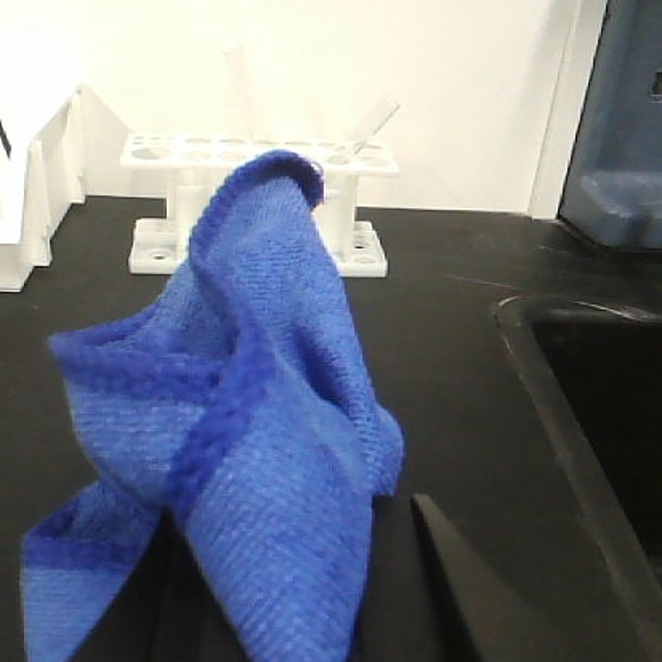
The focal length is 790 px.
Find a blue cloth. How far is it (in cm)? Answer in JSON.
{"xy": [225, 407], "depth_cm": 10.1}
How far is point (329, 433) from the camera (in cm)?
11.0
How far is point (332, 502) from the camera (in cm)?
9.9
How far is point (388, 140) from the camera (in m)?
0.79
